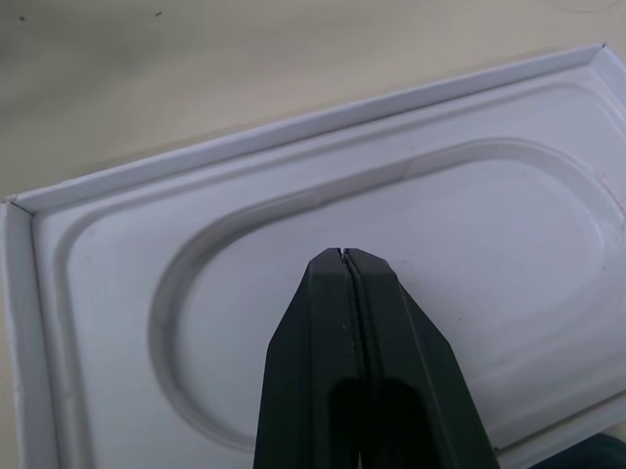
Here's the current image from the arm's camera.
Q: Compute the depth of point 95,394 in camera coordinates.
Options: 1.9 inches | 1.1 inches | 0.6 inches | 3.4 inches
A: 3.4 inches
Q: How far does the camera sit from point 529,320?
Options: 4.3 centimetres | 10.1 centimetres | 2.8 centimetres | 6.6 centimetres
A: 10.1 centimetres
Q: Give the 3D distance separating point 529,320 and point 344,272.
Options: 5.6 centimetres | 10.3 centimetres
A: 5.6 centimetres
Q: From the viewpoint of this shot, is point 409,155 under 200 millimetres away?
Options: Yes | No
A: Yes
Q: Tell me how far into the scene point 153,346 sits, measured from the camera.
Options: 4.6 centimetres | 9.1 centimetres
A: 9.1 centimetres
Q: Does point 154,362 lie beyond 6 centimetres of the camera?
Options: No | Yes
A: Yes
